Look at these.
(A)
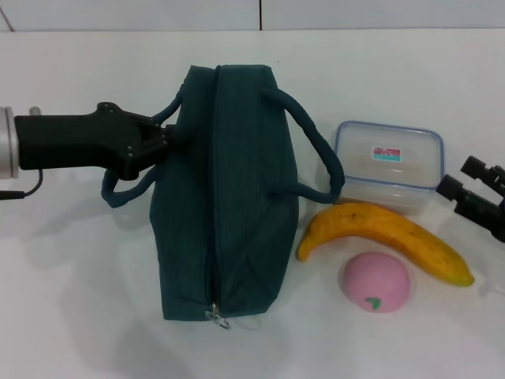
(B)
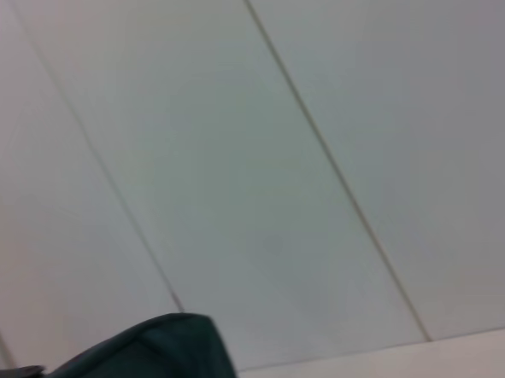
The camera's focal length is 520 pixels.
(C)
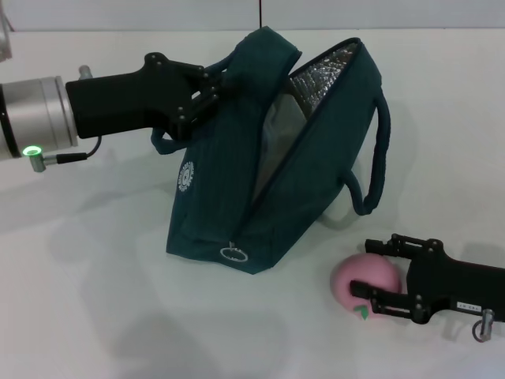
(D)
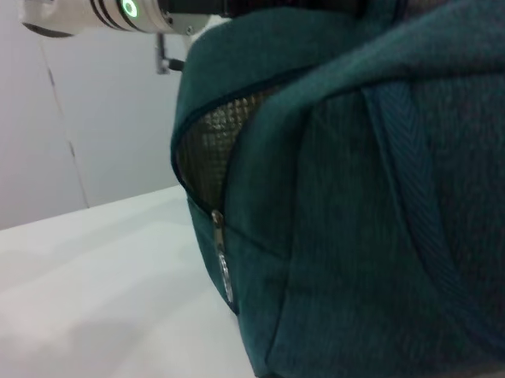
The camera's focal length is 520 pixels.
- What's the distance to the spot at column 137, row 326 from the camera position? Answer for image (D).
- ~37.6 cm
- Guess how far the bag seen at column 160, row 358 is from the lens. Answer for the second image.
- ~36.7 cm
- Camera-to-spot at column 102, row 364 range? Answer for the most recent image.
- ~32.9 cm
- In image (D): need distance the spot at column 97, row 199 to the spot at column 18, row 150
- ~20.9 cm
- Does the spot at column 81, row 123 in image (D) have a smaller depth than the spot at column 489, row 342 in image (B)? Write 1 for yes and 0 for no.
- 0
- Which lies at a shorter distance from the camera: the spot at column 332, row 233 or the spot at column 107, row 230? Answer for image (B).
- the spot at column 332, row 233
